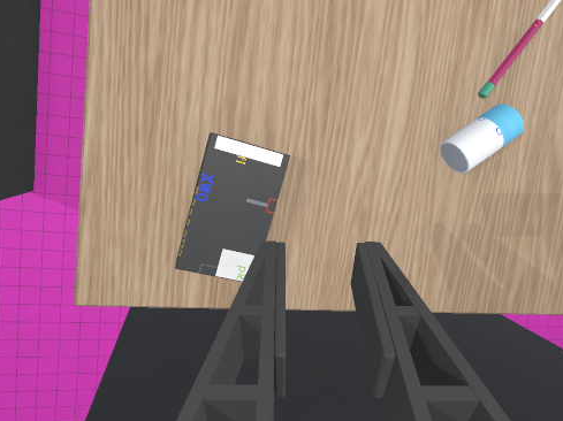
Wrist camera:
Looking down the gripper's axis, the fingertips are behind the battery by 21.3 centimeters.
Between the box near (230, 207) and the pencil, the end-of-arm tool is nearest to the box.
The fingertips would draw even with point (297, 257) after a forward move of 16.7 centimeters.
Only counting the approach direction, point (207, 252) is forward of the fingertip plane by 13.5 centimeters.
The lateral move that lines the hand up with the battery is 15.4 centimeters to the right.
